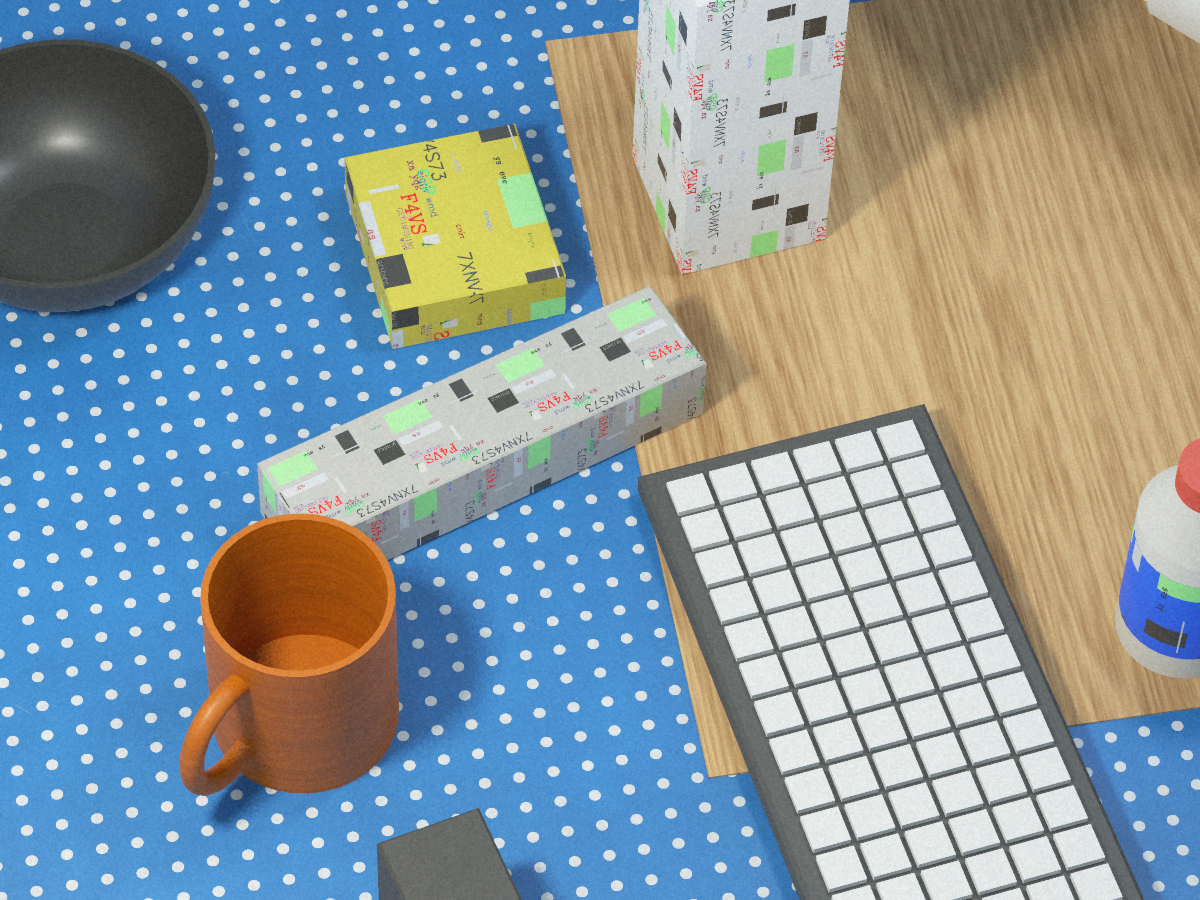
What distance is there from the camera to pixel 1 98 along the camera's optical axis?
2010mm

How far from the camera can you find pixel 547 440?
1.905 metres

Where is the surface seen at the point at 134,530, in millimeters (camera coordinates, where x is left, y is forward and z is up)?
(198, 1918, -34)

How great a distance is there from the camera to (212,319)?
198.2cm

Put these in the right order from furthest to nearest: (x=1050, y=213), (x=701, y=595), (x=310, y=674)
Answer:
(x=1050, y=213), (x=701, y=595), (x=310, y=674)

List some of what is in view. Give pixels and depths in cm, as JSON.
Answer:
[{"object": "bowl", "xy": [94, 173], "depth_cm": 202.1}]

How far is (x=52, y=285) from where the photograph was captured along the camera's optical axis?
192.4cm

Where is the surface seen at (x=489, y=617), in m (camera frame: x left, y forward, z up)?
(0.046, 1.897, -0.070)

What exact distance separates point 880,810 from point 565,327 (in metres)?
0.259

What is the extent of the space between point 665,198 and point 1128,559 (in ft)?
0.913

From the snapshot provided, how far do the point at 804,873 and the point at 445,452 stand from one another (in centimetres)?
23.9

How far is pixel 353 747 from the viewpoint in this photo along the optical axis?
1.829 m

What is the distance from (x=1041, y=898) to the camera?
1.805 m

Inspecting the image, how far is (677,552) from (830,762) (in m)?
0.119

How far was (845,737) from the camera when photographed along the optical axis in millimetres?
1846

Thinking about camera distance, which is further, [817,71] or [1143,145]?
[1143,145]

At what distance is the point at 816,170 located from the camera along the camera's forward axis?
6.457 feet

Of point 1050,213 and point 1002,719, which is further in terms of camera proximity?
point 1050,213
